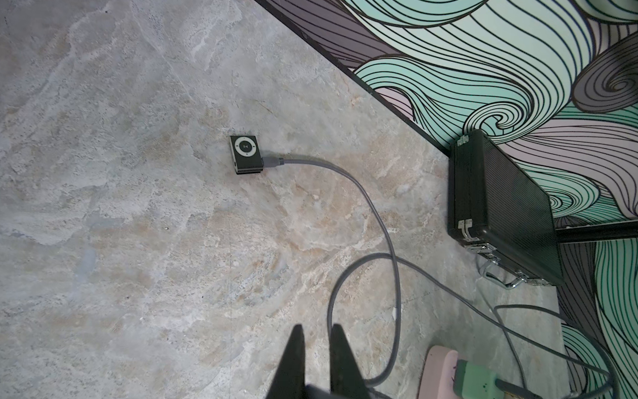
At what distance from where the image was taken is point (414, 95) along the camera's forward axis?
43.5cm

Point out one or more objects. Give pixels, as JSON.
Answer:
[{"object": "grey cable", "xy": [372, 206]}]

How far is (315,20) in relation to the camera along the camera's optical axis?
0.361 metres

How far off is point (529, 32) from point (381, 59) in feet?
0.642

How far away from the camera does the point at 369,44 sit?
375 mm

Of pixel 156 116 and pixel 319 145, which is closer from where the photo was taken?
pixel 156 116

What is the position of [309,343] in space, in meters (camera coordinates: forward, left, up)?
(0.251, 0.010, -0.148)

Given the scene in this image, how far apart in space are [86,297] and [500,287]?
0.630 metres

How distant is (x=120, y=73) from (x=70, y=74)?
0.035 meters

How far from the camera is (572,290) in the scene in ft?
2.029

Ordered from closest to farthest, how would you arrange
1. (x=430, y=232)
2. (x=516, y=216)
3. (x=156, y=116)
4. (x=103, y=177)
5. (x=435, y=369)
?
1. (x=103, y=177)
2. (x=156, y=116)
3. (x=435, y=369)
4. (x=430, y=232)
5. (x=516, y=216)

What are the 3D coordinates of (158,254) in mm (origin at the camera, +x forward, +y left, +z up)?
(204, 143, -46)

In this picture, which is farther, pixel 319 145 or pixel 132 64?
pixel 319 145

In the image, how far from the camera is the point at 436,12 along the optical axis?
321 millimetres

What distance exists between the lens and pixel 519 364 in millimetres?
432

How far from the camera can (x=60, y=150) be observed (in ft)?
0.617

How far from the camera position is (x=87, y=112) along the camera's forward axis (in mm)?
203

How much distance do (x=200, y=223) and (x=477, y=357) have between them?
47.2 centimetres
